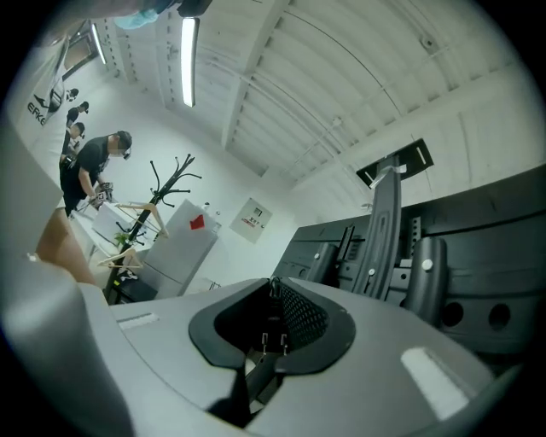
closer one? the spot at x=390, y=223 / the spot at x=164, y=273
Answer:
the spot at x=390, y=223
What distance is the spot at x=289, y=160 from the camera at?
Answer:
approx. 1.95 metres
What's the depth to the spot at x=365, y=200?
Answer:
approx. 1.81 metres
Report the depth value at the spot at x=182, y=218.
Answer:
approx. 1.21 metres
